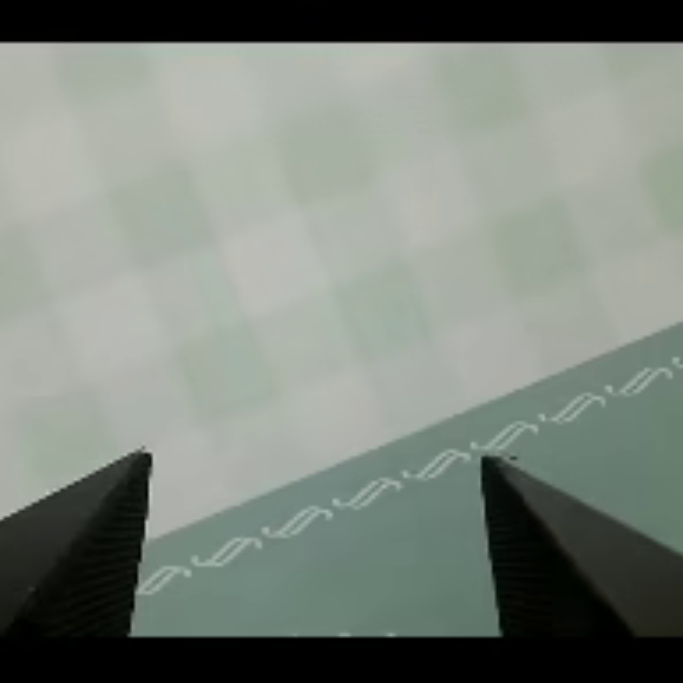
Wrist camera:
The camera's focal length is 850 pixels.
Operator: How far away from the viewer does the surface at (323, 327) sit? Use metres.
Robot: 0.383
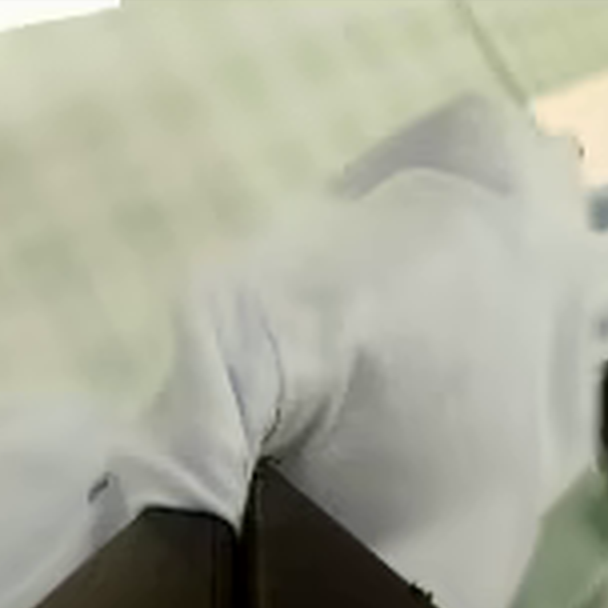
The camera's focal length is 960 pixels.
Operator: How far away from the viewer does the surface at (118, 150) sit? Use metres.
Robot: 0.662
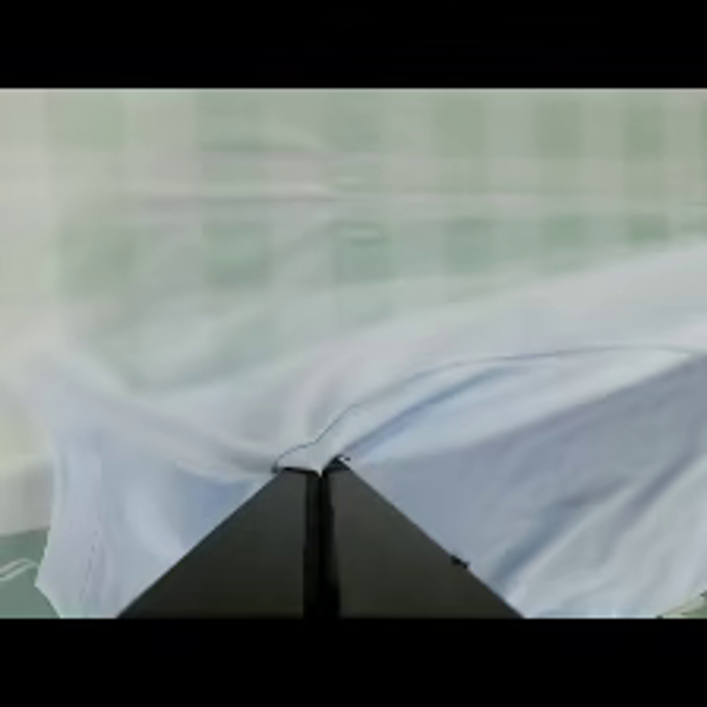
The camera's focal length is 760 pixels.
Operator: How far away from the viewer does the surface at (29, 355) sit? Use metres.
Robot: 0.386
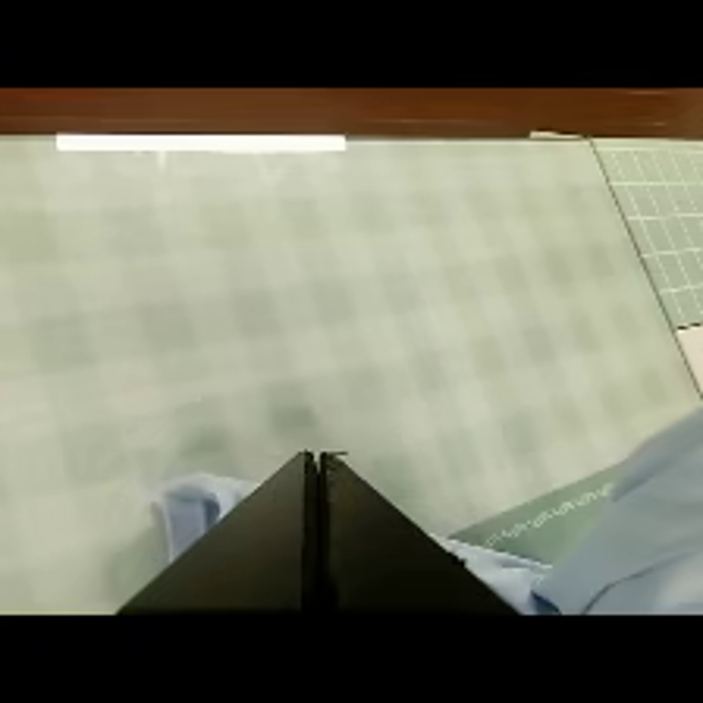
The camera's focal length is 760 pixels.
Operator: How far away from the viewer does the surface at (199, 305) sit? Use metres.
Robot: 0.563
